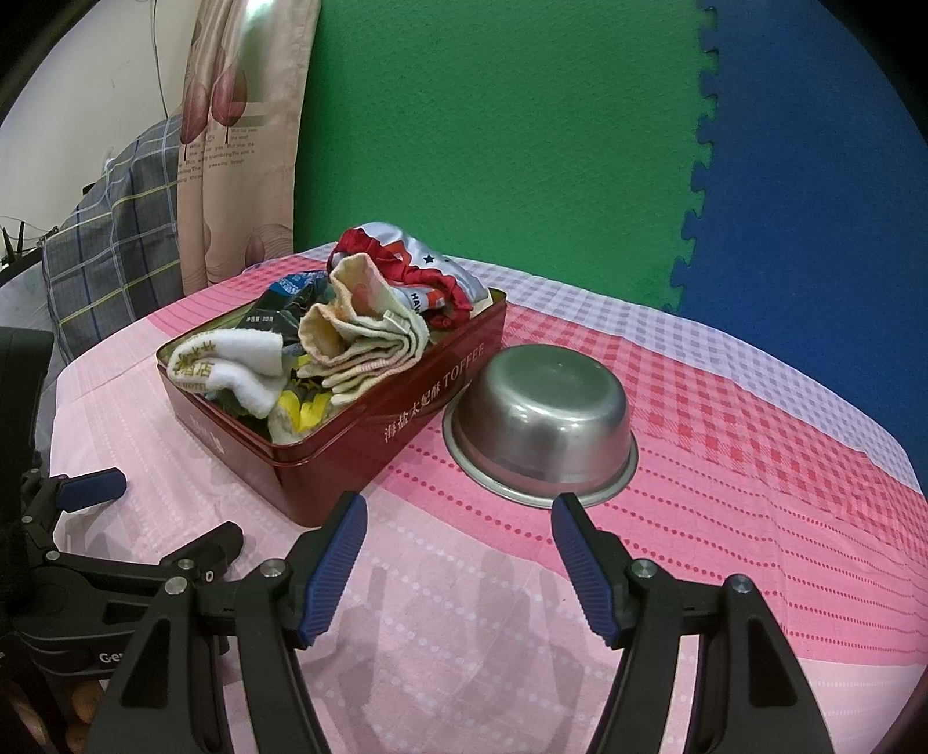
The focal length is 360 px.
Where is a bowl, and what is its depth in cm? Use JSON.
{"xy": [539, 425], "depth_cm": 17.6}
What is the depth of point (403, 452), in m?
0.202
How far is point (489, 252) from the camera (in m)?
0.540
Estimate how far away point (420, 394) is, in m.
0.200
